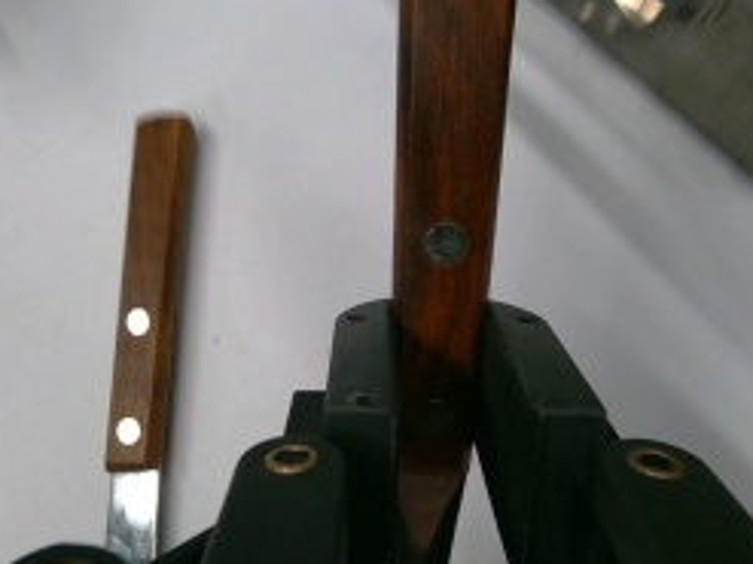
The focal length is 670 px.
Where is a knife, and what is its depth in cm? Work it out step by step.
Position in the image: (166, 132)
Edge pixels: (116, 337), (173, 342)
Size in pixels = sqrt((173 - 116)^2 + (342 - 337)^2) = 57 px
Real size ≈ 1.5 cm
Distance = focal length * real size / size in pixels = 670 * 1.5 / 57 = 17.6 cm
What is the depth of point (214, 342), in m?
0.173
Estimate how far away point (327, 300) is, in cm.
17.1
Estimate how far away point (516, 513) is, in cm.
7.5
